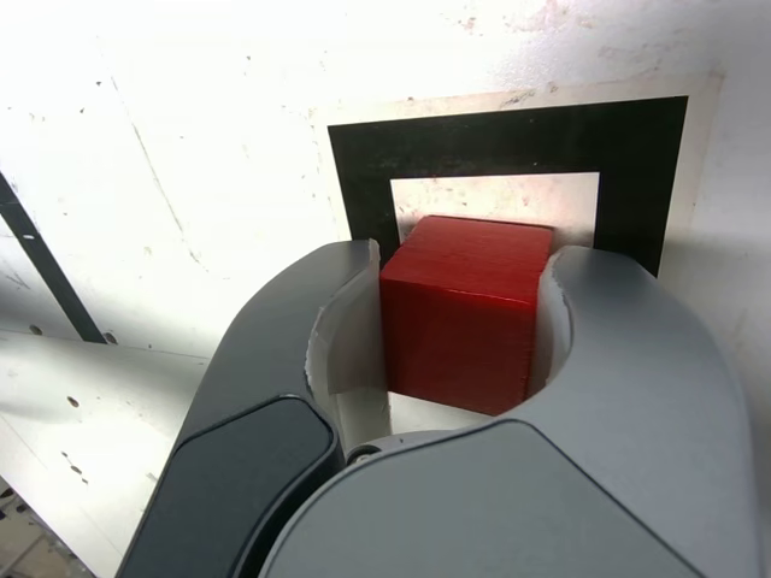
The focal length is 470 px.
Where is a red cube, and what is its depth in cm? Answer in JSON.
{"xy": [459, 285], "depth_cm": 11.4}
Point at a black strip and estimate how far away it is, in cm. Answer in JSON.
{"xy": [19, 223], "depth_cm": 23.1}
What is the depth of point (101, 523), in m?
0.47
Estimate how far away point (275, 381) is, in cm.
7.8
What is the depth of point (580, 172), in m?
0.13
